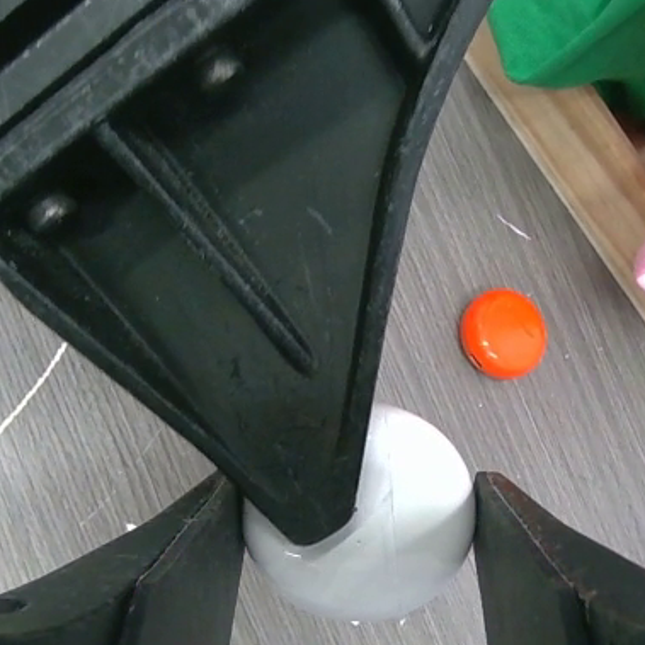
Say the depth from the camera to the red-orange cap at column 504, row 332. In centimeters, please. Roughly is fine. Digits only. 36
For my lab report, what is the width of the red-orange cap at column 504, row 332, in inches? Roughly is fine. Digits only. 2
